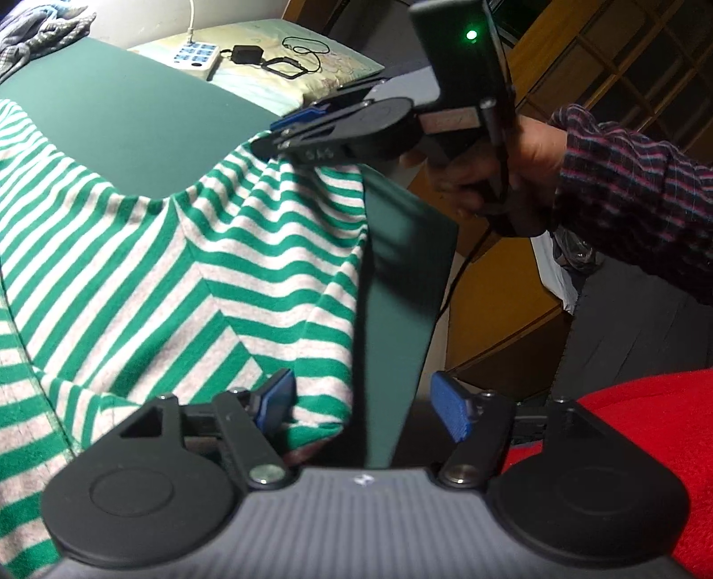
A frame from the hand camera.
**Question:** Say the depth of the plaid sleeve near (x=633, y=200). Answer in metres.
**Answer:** 0.156

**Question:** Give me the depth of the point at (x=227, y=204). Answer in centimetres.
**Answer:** 20.5

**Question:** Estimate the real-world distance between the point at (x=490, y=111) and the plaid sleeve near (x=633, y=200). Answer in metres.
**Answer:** 0.128

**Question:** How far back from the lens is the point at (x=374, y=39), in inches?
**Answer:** 76.8

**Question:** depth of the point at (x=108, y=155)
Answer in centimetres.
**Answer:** 18.5

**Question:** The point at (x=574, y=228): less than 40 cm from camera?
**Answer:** yes

